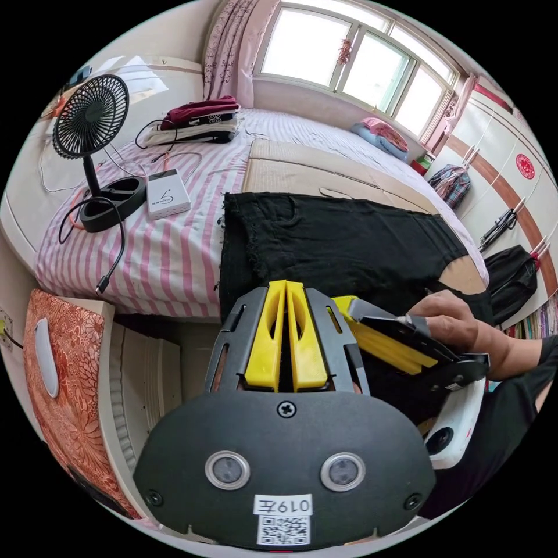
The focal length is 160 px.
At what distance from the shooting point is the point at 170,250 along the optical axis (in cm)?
27.8

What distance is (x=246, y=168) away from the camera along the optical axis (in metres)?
0.480

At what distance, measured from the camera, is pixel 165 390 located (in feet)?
1.573

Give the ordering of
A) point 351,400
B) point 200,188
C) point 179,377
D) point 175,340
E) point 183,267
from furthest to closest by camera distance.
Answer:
point 175,340
point 179,377
point 200,188
point 183,267
point 351,400

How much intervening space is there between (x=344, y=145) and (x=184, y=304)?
164.4cm

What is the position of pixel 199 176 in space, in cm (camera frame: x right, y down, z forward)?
(-25.9, -33.3, 41.3)

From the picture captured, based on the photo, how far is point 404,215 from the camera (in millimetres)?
535

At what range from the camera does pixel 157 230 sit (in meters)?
0.277

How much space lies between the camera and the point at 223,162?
18.81 inches

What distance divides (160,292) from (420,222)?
979 mm

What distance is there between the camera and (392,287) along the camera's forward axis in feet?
0.970

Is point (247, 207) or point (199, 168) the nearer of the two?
point (247, 207)

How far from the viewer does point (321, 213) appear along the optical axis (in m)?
0.389

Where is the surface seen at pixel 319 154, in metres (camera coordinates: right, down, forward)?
(0.192, -0.646, 0.665)

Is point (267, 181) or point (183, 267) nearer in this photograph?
point (183, 267)

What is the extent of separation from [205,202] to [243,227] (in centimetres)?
16.0

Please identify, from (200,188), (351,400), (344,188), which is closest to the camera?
(351,400)

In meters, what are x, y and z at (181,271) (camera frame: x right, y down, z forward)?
(-0.197, -0.023, 0.285)

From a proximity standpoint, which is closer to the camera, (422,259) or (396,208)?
(422,259)

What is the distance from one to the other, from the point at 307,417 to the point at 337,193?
601 millimetres

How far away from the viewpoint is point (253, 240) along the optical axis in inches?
11.01

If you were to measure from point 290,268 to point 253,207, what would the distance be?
0.177 m

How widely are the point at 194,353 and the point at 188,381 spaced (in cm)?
16.2
